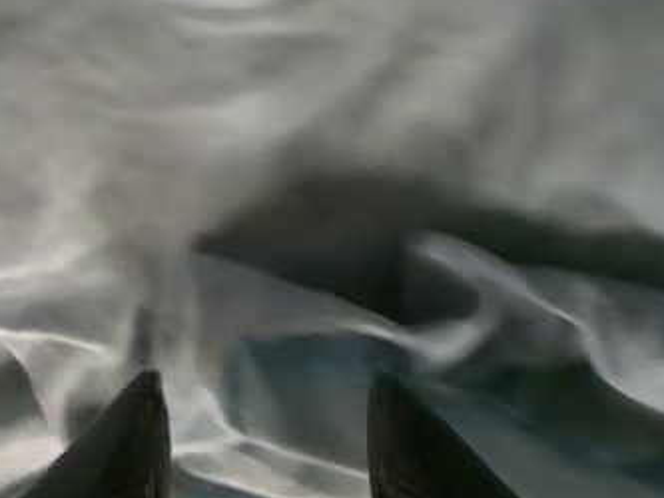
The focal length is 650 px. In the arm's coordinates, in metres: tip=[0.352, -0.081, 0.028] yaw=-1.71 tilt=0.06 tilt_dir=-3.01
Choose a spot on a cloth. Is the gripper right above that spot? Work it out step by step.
Cloth: at (264, 104)
Where the gripper would land: (266, 304)
Offset right in the image ≈ -0.001 m
Offset up in the image ≈ 0.037 m
Image right, in the arm's axes = (cos(yaw), sin(yaw)) = (cos(-1.71), sin(-1.71)) = (-0.139, -0.990)
Image up, in the arm's axes = (-sin(yaw), cos(yaw)) = (0.990, -0.139)
Move = offset right × image right + offset up × image up = -0.001 × (-0.139, -0.990) + 0.037 × (0.990, -0.139) = (0.037, -0.004) m
Goal = tip + move = (0.352, -0.081) + (0.037, -0.004) = (0.389, -0.085) m
Length of the move = √(0.037² + (-0.004)²) = 0.037 m
Lined up (within 0.02 m)? 0.037 ≥ 0.02, so no
